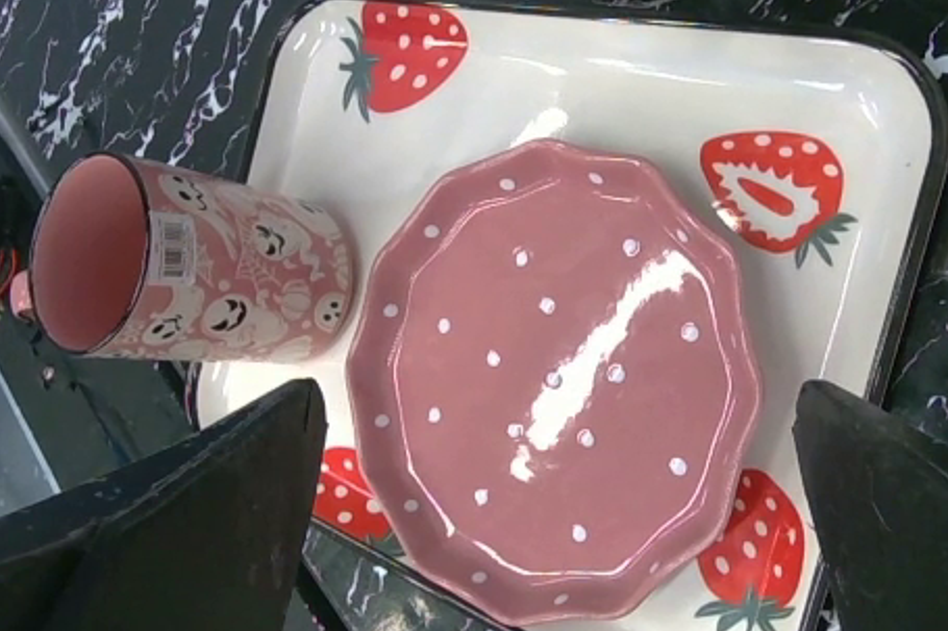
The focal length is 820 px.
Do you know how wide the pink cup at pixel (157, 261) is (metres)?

0.080 metres

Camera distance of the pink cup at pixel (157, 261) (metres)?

0.317 metres

